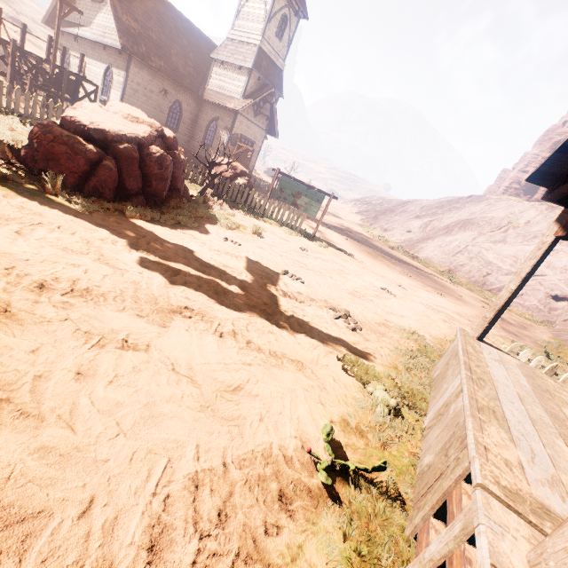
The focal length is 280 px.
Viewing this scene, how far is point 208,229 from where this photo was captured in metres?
7.82

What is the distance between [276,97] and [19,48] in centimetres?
1626

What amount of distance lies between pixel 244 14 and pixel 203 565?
28828 millimetres

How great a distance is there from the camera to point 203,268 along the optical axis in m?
5.25

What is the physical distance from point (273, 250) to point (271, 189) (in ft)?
20.9

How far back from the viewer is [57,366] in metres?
2.29

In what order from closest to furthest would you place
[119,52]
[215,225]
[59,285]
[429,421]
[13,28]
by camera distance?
[59,285]
[429,421]
[215,225]
[119,52]
[13,28]

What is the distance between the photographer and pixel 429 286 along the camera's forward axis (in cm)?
1677

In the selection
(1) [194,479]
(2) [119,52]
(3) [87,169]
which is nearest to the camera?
(1) [194,479]

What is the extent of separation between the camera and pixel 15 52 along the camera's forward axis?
12781 mm

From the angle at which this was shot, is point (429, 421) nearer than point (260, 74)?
Yes

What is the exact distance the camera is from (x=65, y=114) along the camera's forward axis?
5.79m

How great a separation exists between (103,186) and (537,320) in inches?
1225

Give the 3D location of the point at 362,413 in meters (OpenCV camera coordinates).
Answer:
(0.93, 1.53, 3.37)

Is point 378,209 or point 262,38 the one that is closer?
point 262,38

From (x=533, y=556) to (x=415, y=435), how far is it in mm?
2176

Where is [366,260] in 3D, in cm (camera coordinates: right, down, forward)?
(443, -127, 1533)

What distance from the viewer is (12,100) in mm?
11945

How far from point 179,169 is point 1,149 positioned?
3.82 metres

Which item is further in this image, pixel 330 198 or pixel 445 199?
pixel 445 199

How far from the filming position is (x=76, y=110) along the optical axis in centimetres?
611

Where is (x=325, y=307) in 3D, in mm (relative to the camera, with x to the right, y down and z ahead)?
(891, 508, 6129)

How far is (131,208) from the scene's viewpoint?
603cm
